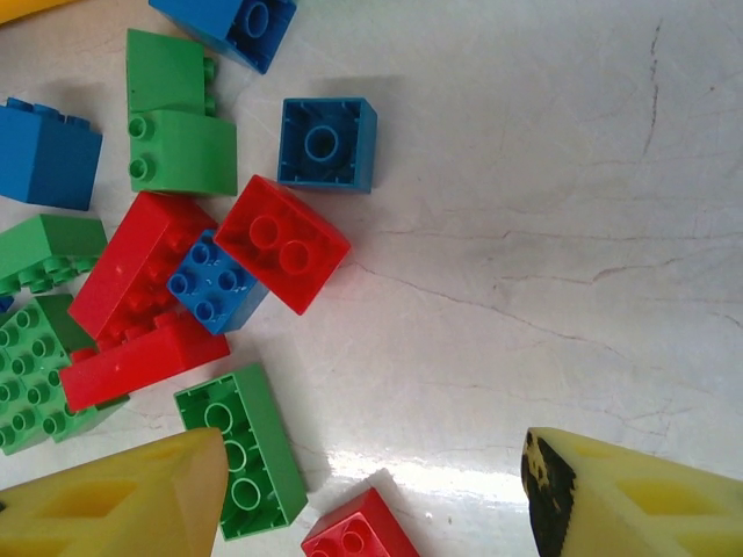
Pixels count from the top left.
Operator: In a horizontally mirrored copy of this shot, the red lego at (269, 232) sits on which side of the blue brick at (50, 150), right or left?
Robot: Left
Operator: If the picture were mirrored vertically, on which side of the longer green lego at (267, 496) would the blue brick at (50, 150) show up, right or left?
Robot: Left
